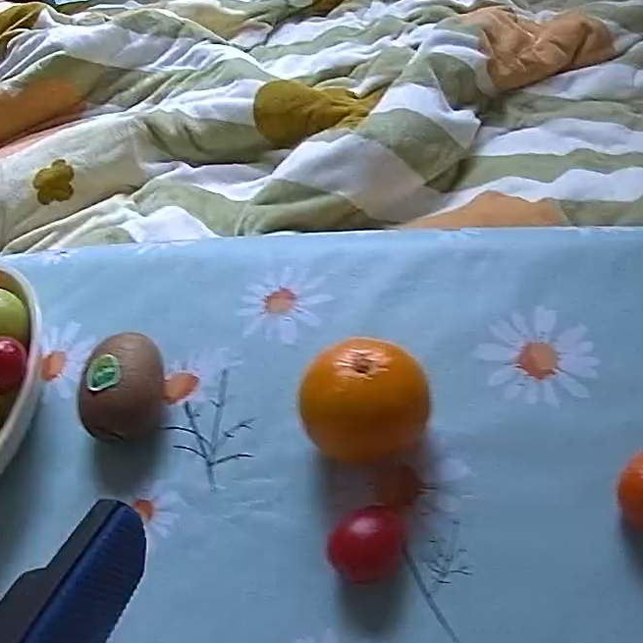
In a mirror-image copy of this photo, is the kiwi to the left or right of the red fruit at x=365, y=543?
right
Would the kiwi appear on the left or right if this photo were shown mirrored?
right
